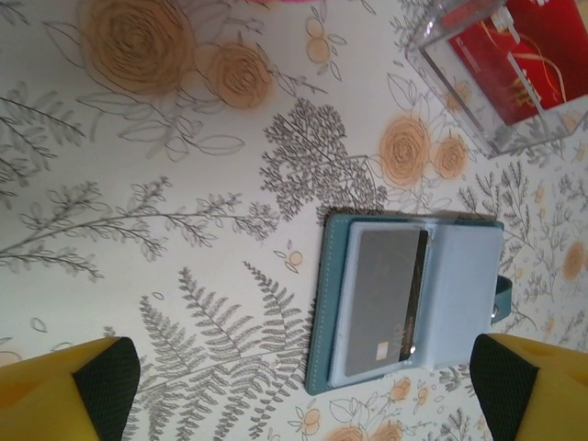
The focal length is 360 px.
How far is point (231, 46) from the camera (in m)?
0.150
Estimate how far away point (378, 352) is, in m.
0.214
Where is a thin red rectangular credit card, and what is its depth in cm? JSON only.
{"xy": [549, 54], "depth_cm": 19.6}
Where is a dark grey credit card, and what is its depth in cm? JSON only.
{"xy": [390, 259], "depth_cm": 20.6}
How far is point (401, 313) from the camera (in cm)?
21.9
